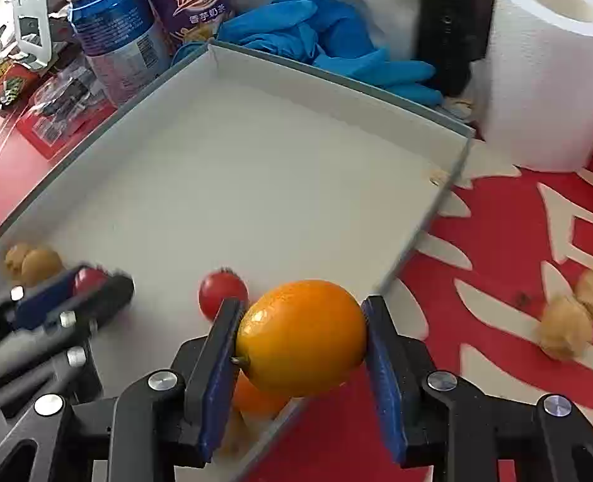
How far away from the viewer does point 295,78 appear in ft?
0.789

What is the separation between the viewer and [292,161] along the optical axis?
23.3 cm

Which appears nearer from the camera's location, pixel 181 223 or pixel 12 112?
pixel 181 223

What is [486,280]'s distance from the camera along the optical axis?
0.178 metres

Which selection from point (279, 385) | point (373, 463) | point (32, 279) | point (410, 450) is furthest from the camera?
point (32, 279)

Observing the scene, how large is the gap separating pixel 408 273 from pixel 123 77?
24.9 centimetres

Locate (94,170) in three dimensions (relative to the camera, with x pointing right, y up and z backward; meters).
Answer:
(-0.140, 0.046, -0.241)

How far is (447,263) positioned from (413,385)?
121 mm

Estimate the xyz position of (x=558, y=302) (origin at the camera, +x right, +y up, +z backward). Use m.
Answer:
(0.116, -0.030, -0.144)

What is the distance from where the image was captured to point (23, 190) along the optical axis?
0.270 metres

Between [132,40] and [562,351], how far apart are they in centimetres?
32.8

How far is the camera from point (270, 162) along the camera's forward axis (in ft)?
0.771

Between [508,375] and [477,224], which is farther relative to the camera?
[477,224]

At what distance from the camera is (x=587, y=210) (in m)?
0.186

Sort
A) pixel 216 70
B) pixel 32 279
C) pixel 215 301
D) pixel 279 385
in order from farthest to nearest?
pixel 216 70, pixel 32 279, pixel 215 301, pixel 279 385

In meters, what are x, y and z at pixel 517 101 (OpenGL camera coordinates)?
(0.123, 0.075, -0.181)

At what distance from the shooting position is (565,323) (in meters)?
0.137

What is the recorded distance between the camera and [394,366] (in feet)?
0.279

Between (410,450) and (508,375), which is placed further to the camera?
(508,375)

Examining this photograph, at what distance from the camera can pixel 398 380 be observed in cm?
8.0

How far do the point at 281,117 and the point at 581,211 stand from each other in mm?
205

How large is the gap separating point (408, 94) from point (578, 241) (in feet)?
0.465

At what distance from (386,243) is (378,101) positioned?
0.084 metres
